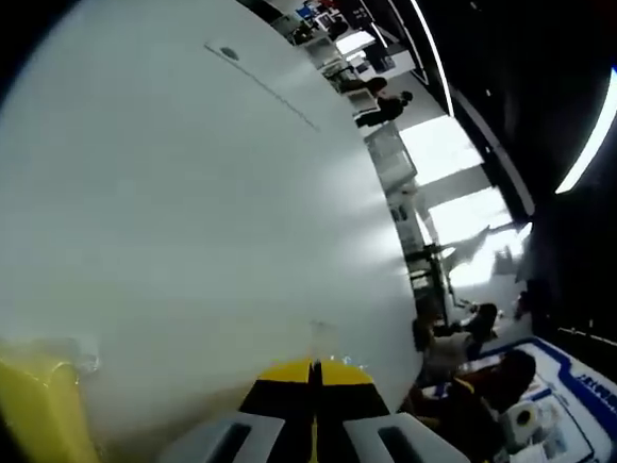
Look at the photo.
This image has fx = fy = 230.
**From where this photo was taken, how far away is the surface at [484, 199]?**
Approximately 3.551 m

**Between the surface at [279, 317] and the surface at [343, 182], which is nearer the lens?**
The surface at [279, 317]

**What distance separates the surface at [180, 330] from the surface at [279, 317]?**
Approximately 0.089 m

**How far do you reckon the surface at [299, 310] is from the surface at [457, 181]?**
Approximately 5.032 m

